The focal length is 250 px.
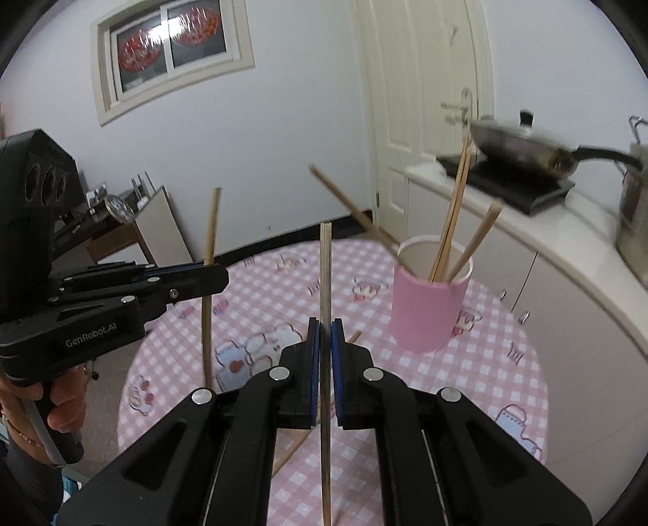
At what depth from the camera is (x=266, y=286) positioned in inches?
15.70

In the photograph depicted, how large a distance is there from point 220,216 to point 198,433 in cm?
165.9

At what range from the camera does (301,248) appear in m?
0.476

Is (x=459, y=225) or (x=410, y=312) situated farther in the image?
(x=459, y=225)

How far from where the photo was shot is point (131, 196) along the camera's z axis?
41.41 inches

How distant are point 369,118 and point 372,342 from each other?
5.163 feet

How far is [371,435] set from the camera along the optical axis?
19.6 cm

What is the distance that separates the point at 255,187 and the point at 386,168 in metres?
0.849

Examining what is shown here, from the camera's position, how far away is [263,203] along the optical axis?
160.3 cm

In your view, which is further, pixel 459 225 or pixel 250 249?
pixel 250 249

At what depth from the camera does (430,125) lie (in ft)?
3.260

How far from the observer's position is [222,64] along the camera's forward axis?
1.027 m

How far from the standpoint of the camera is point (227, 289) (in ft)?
1.328

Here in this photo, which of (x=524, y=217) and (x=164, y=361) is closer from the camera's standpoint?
(x=164, y=361)

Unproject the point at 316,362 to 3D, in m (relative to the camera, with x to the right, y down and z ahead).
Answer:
(-0.002, 0.036, 0.087)

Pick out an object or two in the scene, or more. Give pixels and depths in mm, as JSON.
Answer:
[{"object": "round table", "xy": [506, 376], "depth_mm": 208}, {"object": "pink cup", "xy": [425, 311], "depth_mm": 223}]

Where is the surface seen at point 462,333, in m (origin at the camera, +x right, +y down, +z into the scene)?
(0.176, 0.088, 0.272)

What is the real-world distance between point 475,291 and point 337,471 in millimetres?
300
